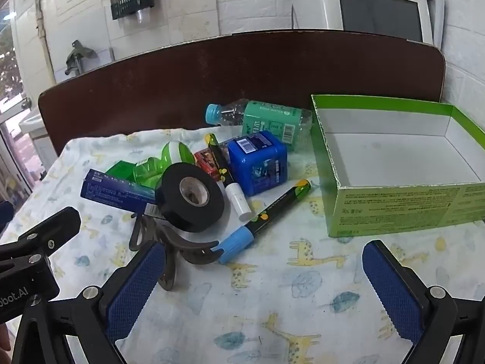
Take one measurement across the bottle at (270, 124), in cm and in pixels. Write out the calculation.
Actual span ≈ 15.0 cm
Edges: (205, 113), (310, 131)
Span in pixels = √((310 − 205)² + (131 − 113)²) = 107 px
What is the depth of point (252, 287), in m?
0.184
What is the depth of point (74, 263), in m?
0.195
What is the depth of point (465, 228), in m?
0.195
